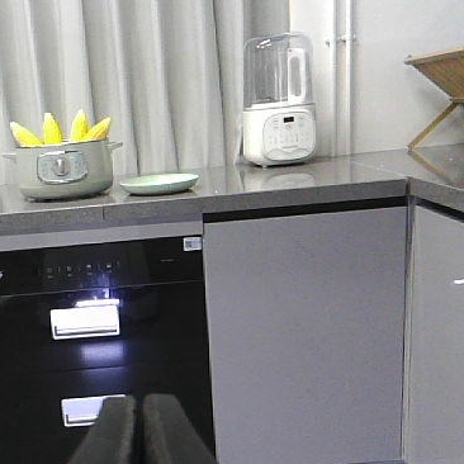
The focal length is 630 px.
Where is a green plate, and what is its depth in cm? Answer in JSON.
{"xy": [160, 184], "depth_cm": 147.3}
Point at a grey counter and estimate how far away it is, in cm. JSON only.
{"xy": [306, 178], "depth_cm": 155.5}
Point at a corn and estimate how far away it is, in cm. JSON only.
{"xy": [53, 129], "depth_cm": 165.6}
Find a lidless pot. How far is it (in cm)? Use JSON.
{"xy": [66, 169], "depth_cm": 148.1}
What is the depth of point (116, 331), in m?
1.518
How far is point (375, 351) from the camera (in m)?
1.524
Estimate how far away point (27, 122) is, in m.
1.999
